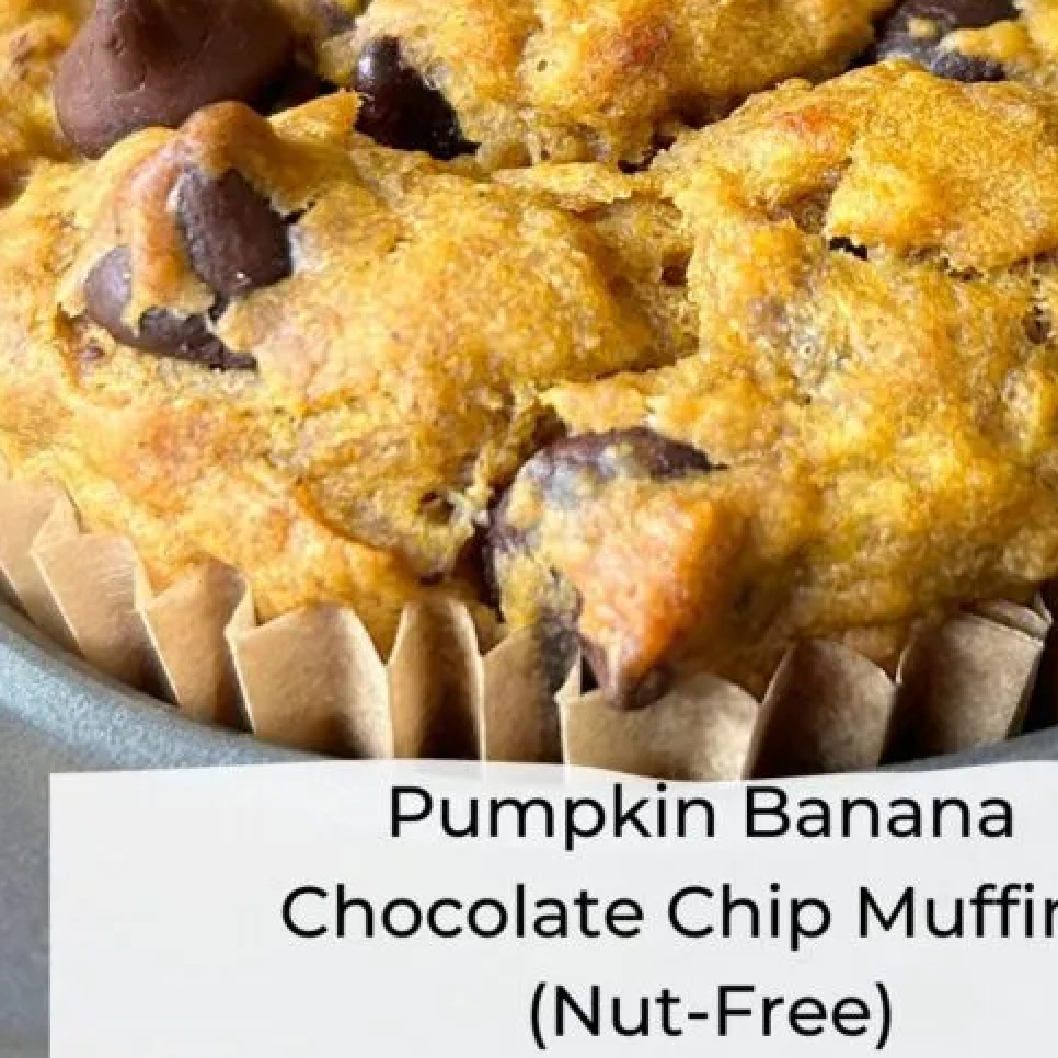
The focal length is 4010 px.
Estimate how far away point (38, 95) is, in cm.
21.4
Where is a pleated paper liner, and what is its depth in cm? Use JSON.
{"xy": [557, 713], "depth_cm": 19.2}
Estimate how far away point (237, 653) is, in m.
0.193
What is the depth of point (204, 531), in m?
0.193
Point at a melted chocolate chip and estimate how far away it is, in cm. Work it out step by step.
Location: (568, 496)
Endpoints: (568, 647), (601, 432)
Apparent size = sqrt((601 - 568)^2 + (647 - 432)^2) = 218 px
True size: about 1.0 cm
Depth = focal length * true size / apparent size = 4010 * 1.0 / 218 = 18.4 cm
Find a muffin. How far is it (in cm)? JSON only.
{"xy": [671, 222], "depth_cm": 20.2}
